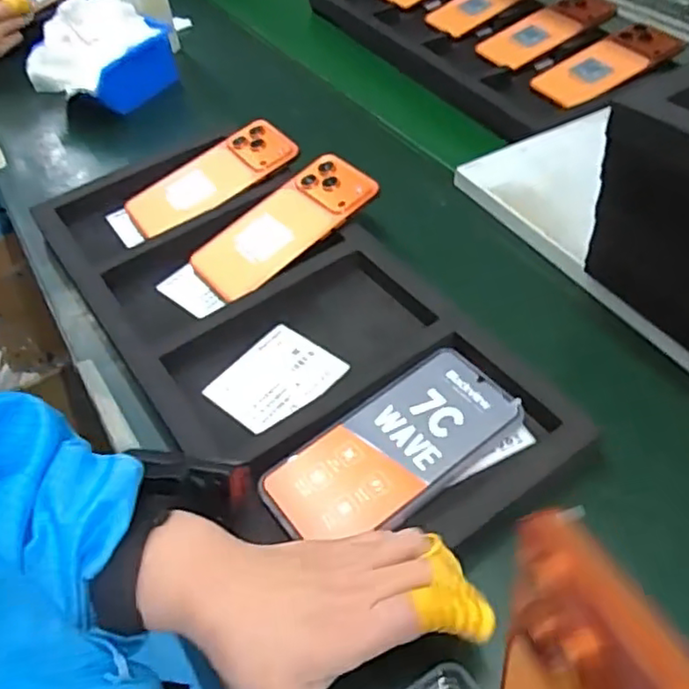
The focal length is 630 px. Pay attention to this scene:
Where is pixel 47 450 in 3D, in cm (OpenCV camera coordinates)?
(-14.7, 5.3, 31.5)

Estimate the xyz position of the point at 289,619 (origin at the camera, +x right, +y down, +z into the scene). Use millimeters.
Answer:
(-25, 124, 285)

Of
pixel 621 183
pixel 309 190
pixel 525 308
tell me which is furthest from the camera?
pixel 309 190

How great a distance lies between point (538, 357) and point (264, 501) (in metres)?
0.207

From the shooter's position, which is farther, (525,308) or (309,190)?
(309,190)

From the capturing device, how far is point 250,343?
0.488 metres

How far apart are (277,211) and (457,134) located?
312 millimetres

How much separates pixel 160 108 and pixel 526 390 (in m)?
0.601

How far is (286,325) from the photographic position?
1.633ft

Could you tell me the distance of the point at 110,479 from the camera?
0.303m

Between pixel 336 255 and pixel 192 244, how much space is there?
0.133 meters

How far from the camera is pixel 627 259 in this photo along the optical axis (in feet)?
1.411

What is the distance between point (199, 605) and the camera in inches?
11.24

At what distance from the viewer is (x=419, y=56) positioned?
786 millimetres

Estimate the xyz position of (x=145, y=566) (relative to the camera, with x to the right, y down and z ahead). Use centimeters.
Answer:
(-9.2, 10.2, 29.1)

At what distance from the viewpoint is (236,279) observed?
1.731 ft

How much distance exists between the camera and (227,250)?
545 millimetres

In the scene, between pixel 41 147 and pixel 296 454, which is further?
pixel 41 147

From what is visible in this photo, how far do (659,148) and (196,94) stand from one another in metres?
0.645

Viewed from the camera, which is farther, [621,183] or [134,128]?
[134,128]

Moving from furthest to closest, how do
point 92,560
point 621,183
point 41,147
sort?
point 41,147 > point 621,183 > point 92,560

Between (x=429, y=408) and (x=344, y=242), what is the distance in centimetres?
17.4

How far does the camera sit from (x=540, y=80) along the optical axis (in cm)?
72.1
